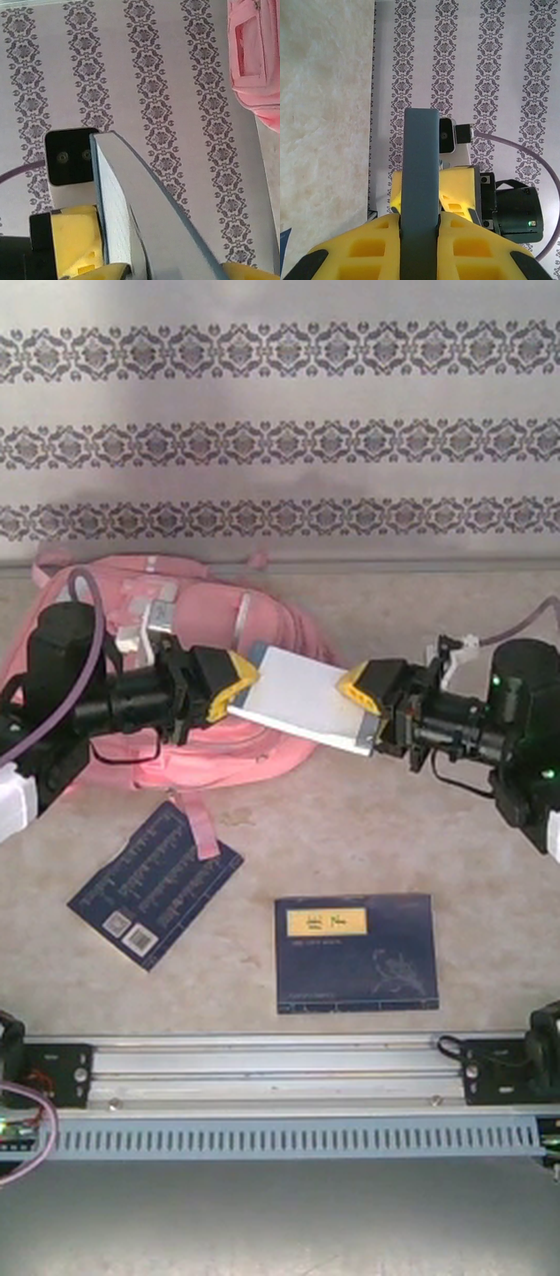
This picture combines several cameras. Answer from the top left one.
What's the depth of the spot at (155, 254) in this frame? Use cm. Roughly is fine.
Roughly 8cm from the viewpoint.
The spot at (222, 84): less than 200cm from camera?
yes
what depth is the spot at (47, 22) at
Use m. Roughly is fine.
0.81m.
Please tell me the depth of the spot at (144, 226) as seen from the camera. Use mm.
92mm from the camera.
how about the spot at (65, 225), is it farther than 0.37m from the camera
no
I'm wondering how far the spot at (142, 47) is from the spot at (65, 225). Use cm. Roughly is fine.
I get 68cm.
